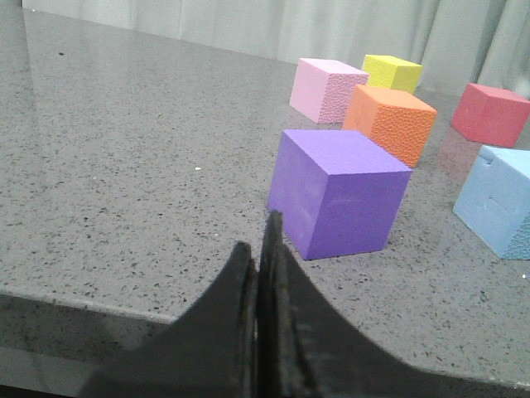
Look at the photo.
Q1. Tell me how wide the purple pebbled cube at 337,188 is. In inches, please. Round it.
A1. 3

Q2. Please identify which of the bumpy top block at 391,72 and the purple pebbled cube at 337,188 is nearest the camera.
A2. purple pebbled cube

Q3. Work out whether the smoother block at 325,82 or the blue block at 492,205 is the more distant one.
A3. smoother block

Q4. From the purple pebbled cube at 337,188, how far is the smoother block at 325,82 (inches)? Round it.
A4. 10

